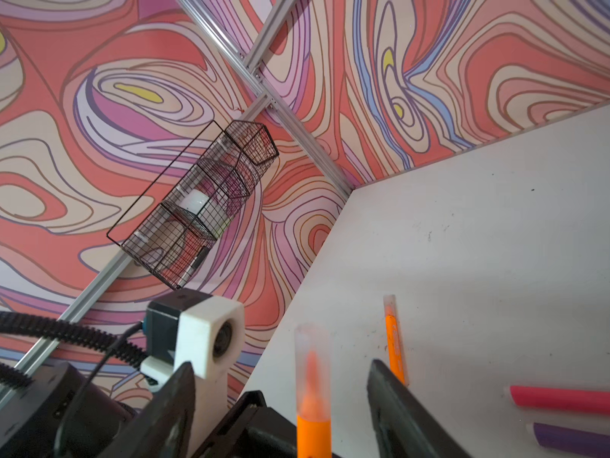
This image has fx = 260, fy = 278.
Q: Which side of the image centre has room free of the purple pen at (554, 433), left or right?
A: left
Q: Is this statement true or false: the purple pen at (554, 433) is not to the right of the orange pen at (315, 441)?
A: false
